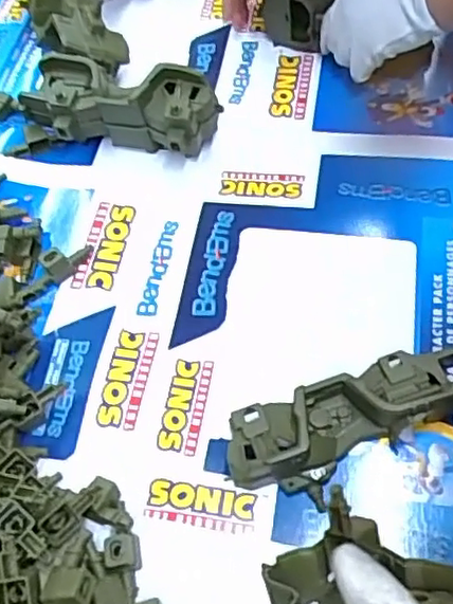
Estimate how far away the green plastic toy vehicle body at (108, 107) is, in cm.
63.7
